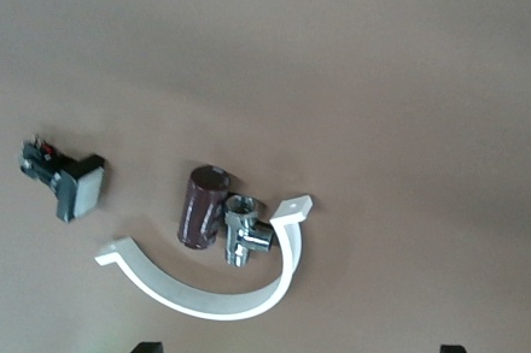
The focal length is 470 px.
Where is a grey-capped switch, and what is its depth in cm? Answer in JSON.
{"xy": [66, 178], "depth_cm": 34.1}
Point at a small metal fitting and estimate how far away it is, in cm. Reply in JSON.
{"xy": [244, 234], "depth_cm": 35.5}
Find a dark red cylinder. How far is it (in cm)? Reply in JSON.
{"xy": [202, 206], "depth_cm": 33.7}
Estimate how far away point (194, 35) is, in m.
0.30
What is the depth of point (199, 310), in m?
0.41
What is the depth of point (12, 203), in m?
0.41
